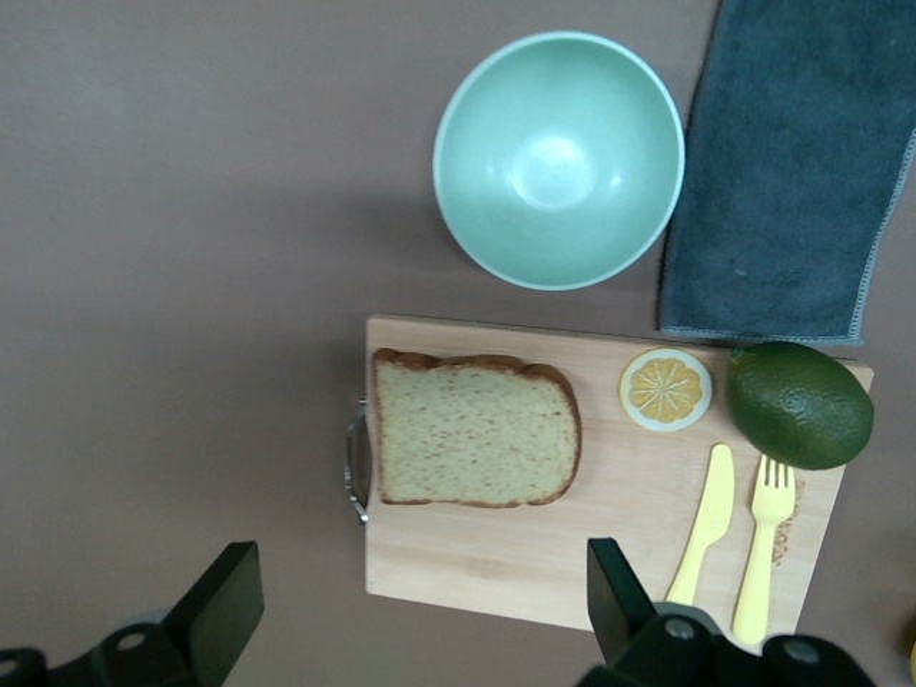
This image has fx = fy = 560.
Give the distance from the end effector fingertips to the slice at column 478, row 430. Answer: 0.220 m
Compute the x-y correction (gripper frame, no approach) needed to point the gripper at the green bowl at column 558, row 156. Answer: 0.073 m to the right, 0.154 m up
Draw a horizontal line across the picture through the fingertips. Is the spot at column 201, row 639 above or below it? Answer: below
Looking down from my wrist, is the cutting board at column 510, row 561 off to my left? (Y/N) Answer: N
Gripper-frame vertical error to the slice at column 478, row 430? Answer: 0.024 m down
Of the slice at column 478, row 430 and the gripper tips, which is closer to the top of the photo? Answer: the slice at column 478, row 430
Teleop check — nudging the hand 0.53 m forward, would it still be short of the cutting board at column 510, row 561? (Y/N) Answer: N
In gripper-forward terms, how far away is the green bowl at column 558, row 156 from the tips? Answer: 0.194 m
